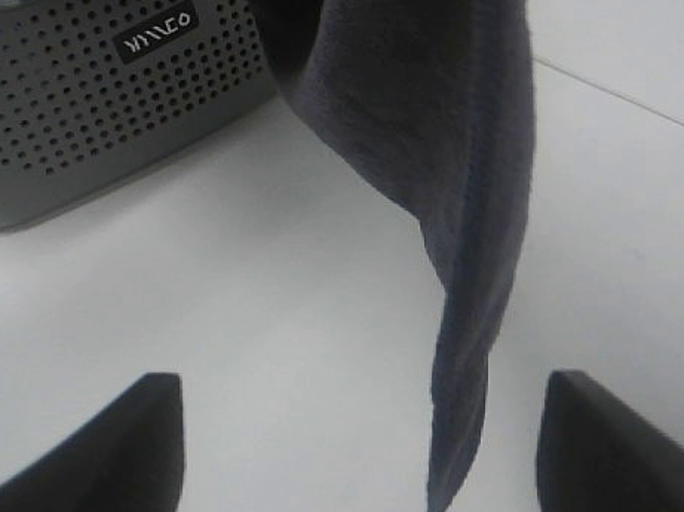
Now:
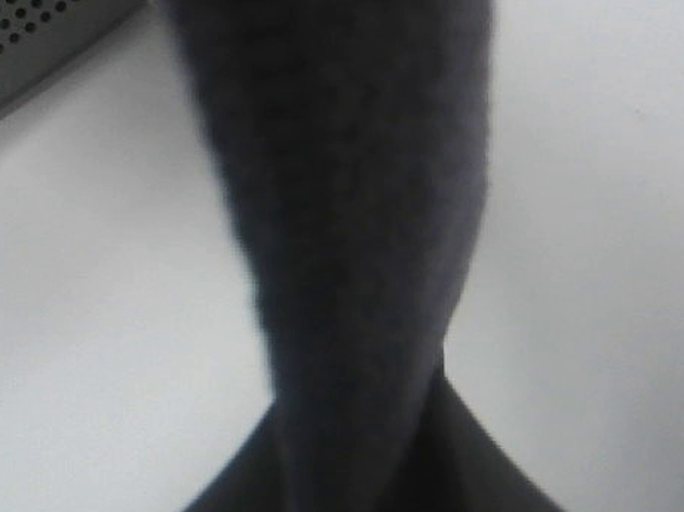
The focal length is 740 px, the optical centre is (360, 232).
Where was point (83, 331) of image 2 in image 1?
[171, 360]
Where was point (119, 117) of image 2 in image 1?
[216, 197]
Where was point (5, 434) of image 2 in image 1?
hidden
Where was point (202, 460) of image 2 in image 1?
[257, 472]
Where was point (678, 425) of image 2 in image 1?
hidden
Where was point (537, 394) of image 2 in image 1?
[532, 455]
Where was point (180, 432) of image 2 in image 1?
[241, 448]
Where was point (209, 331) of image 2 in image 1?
[273, 372]
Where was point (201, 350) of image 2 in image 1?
[264, 386]
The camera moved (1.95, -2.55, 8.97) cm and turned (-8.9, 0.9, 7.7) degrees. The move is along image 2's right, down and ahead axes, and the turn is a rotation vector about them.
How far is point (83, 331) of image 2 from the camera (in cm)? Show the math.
Match in image 1: (171, 360)
Lens distortion: small
Corrected for the turn = (171, 360) rotated by (8.9, -0.9, -7.7) degrees = (173, 269)
Parallax in x = 173 - 83 = 90 px
Pixels from centre = 173 - 360 = -187 px
Depth = (focal length × move right - pixels from centre × move ahead) / parallax = (740 × 1.95 - (-187) × 8.97) / 90 = (1443 - (-1677.39)) / 90 = 3120.39 / 90 = 34.7 cm
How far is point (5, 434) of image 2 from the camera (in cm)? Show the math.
Match in image 1: hidden, so can't triangulate
Depth by eye ≈ 33.4 cm
